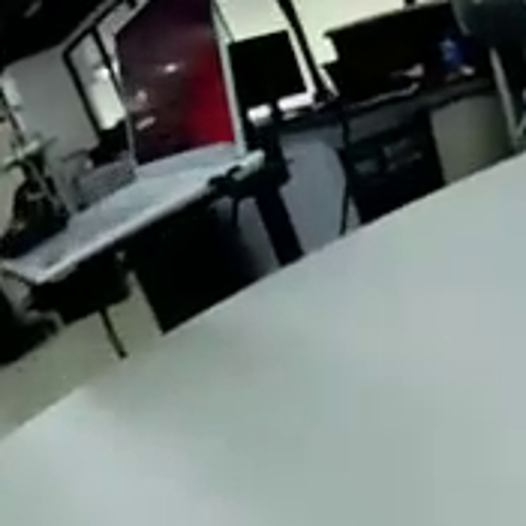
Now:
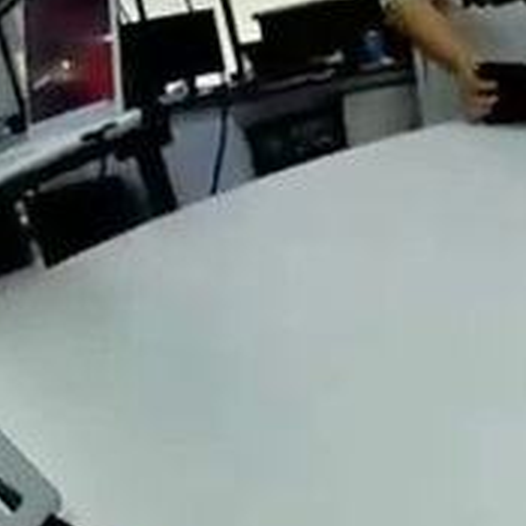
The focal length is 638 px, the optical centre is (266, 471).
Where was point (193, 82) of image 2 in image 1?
[277, 105]
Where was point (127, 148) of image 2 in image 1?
[247, 190]
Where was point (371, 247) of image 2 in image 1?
[524, 297]
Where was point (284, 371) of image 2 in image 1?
[474, 448]
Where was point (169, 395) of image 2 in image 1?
[360, 476]
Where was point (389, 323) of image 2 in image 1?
out of view
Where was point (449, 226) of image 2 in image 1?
out of view
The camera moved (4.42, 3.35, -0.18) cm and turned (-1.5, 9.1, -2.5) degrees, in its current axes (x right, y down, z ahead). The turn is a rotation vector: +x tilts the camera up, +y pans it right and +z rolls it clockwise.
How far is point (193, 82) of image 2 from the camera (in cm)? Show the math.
In image 1: (277, 105)
Lens distortion: too large to triangulate
Depth by eye ≈ 233.2 cm
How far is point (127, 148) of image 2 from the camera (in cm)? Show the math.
In image 1: (247, 190)
Lens distortion: too large to triangulate
Depth by eye ≈ 66.5 cm
